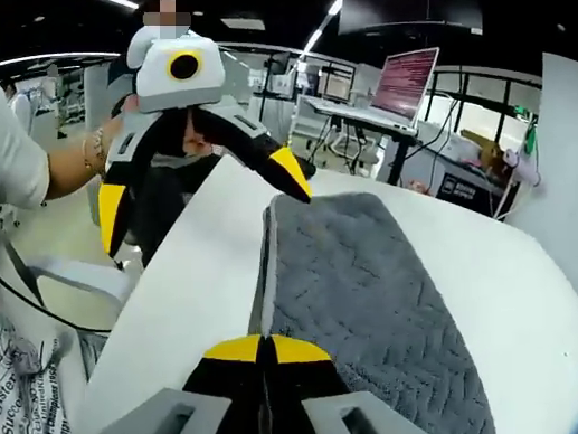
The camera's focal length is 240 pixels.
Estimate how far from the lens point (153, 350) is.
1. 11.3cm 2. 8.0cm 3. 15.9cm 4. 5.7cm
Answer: 1.
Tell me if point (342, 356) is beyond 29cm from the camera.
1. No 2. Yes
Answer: 1.
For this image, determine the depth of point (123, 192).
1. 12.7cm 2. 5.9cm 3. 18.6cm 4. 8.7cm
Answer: 1.
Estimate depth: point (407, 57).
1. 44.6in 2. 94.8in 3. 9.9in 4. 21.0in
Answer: 4.
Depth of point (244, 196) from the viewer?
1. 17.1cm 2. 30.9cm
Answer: 2.
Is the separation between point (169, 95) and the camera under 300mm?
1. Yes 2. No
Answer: 1.
